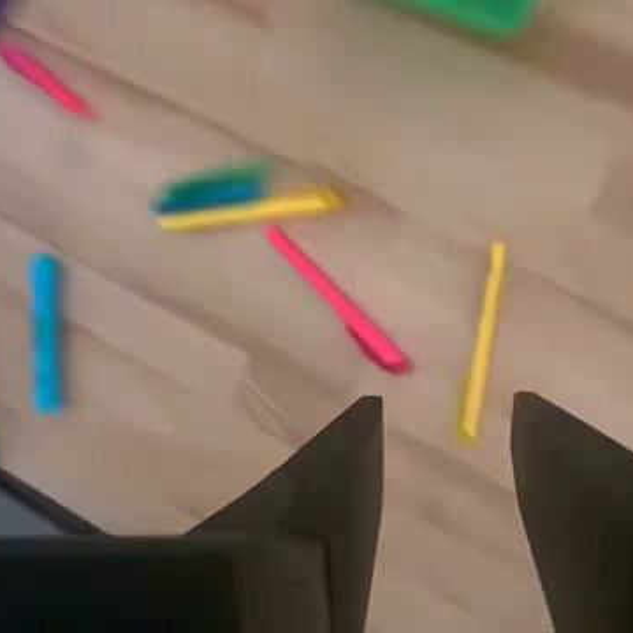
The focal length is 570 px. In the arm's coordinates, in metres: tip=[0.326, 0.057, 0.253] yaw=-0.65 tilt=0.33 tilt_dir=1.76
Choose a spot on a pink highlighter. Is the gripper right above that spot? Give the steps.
Pink highlighter: at (378, 349)
Where the gripper would land: (517, 294)
Error right in the picture ~ -0.089 m
Error up in the picture ~ -0.037 m
Picture right, in the arm's axes = (cos(yaw), sin(yaw)) = (cos(-0.65), sin(-0.65)) = (0.796, -0.605)
Picture up, in the arm's axes = (-sin(yaw), cos(yaw)) = (0.605, 0.796)
Move = error right * picture right + error up * picture up = -0.089 * (0.796, -0.605) + (-0.037) * (0.605, 0.796) = (-0.093, 0.024) m
Target = tip + move = (0.326, 0.057) + (-0.093, 0.024) = (0.233, 0.081) m
Length of the move = sqrt((-0.093)**2 + 0.024**2) = 0.096 m
Lined up (within 0.02 m)? 0.096 >= 0.02, so no
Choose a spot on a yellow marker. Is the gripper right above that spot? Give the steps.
Yellow marker: at (313, 203)
Where the gripper would land: (517, 294)
Error right in the picture ~ -0.133 m
Error up in the picture ~ 0.058 m
Picture right, in the arm's axes = (cos(yaw), sin(yaw)) = (cos(-0.65), sin(-0.65)) = (0.796, -0.605)
Picture up, in the arm's axes = (-sin(yaw), cos(yaw)) = (0.605, 0.796)
Move = error right * picture right + error up * picture up = -0.133 * (0.796, -0.605) + 0.058 * (0.605, 0.796) = (-0.071, 0.127) m
Target = tip + move = (0.326, 0.057) + (-0.071, 0.127) = (0.255, 0.184) m
Length of the move = sqrt((-0.071)**2 + 0.127**2) = 0.145 m
Lined up (within 0.02 m)? 0.145 >= 0.02, so no
